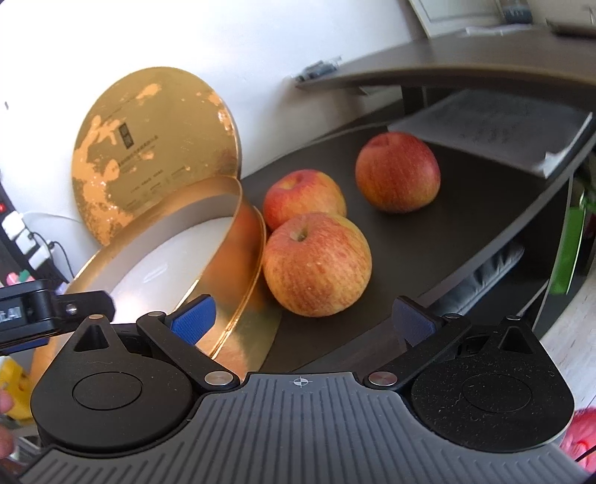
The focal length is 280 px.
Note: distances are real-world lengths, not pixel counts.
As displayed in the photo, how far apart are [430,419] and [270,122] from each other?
582 millimetres

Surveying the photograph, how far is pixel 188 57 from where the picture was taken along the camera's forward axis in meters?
0.433

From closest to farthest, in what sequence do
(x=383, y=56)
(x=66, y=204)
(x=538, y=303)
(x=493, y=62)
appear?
(x=493, y=62)
(x=383, y=56)
(x=538, y=303)
(x=66, y=204)

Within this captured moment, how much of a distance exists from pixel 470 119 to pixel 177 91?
1.577 feet

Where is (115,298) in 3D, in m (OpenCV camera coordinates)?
(-0.304, 0.101, 0.363)

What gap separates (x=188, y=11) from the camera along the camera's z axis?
1.256 ft

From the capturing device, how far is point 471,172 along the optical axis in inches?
10.39

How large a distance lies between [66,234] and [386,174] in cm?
70.9

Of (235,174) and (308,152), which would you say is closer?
(235,174)

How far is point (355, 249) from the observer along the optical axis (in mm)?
183

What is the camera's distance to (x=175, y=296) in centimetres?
29.2

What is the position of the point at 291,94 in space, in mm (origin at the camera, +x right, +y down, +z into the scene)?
(-28, -296, 529)

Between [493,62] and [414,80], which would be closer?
[493,62]

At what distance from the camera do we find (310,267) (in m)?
0.172

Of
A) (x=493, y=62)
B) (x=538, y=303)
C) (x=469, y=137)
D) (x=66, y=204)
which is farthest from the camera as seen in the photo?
(x=66, y=204)

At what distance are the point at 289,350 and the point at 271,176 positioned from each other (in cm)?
37.5

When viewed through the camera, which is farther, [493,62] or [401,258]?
[401,258]

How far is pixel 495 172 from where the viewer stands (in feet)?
0.807

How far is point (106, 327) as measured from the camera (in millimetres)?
69

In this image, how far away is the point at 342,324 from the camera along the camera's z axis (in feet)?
0.640

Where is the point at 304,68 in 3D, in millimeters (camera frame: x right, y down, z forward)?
(1, -351, 508)

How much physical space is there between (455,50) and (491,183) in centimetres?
14.8

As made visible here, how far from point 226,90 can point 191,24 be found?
0.566ft
